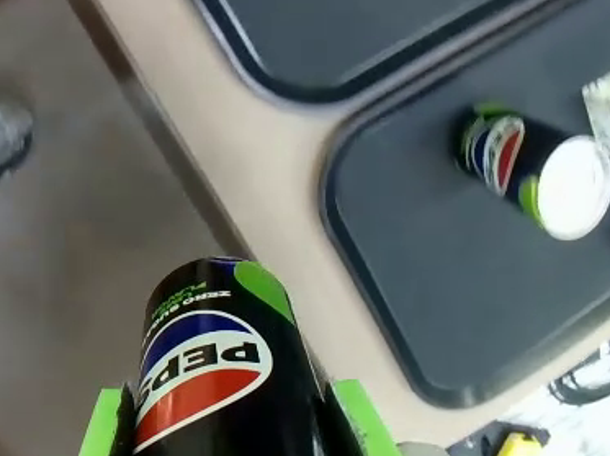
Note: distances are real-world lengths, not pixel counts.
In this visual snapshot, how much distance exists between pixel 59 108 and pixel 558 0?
1.129ft

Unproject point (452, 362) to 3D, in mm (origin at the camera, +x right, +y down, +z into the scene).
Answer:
(122, 108, 465)

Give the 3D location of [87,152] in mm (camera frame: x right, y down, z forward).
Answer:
(-134, -48, 348)

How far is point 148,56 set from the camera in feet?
1.11

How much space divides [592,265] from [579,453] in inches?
18.73

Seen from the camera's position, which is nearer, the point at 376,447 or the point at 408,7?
the point at 376,447

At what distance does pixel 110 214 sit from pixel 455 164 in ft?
0.77

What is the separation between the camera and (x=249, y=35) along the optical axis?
0.34m

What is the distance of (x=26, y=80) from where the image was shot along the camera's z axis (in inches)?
12.78

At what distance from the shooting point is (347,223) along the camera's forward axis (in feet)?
1.32

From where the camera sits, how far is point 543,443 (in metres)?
0.71

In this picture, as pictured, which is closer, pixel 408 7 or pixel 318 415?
pixel 318 415

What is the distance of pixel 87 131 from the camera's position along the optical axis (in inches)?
13.53

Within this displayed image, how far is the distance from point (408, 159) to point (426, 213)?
0.04 m

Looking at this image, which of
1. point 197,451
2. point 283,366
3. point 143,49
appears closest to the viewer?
point 197,451

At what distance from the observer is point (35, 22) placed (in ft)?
1.03

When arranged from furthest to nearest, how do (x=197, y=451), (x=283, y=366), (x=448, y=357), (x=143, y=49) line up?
(x=448, y=357)
(x=143, y=49)
(x=283, y=366)
(x=197, y=451)

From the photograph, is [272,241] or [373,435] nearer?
[373,435]

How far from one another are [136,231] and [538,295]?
0.32 meters

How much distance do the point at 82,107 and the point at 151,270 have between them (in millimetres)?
118

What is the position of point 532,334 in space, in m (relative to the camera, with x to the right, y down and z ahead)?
(0.195, 0.088, 0.474)

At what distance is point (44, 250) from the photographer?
36.4cm

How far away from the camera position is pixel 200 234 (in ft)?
1.25
